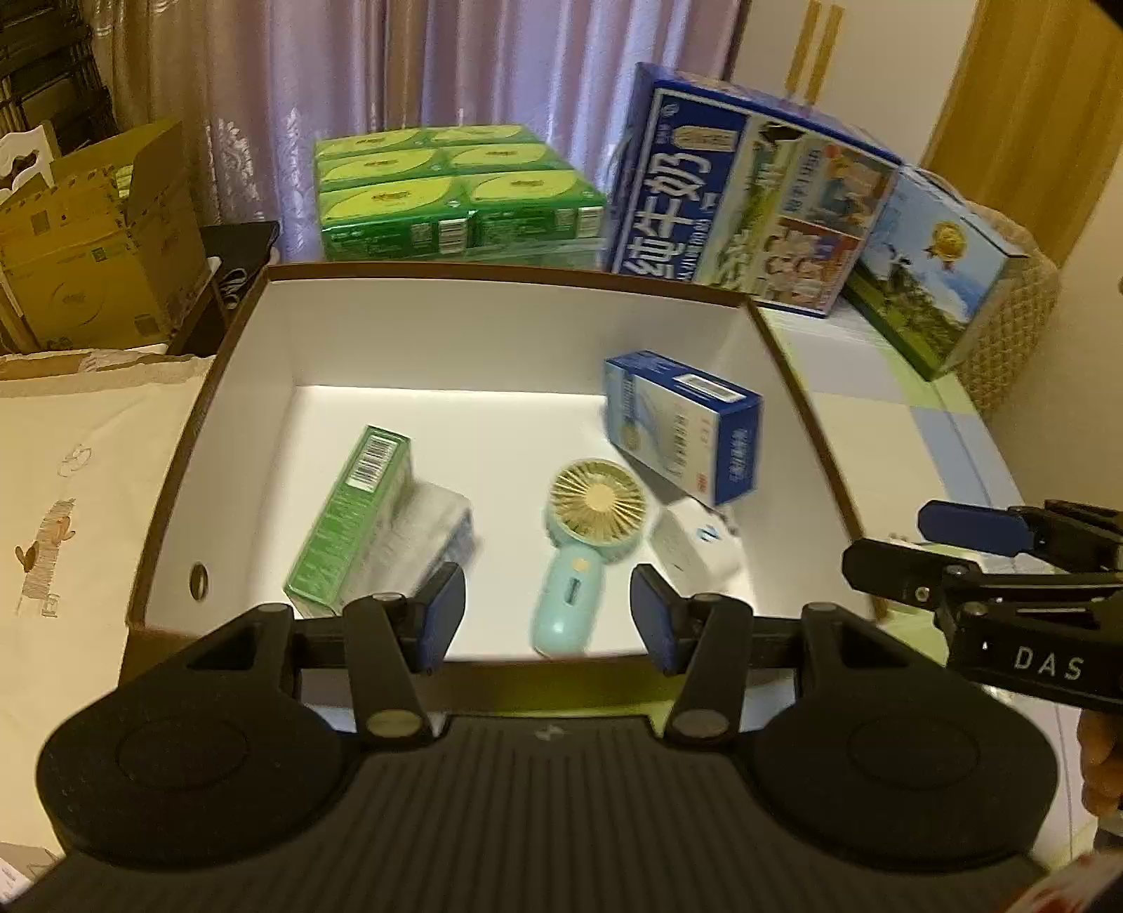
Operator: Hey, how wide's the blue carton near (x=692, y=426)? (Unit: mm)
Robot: 73
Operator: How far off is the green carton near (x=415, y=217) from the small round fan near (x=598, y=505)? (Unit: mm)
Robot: 280
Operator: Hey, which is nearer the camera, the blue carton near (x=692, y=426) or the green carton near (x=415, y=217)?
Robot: blue carton
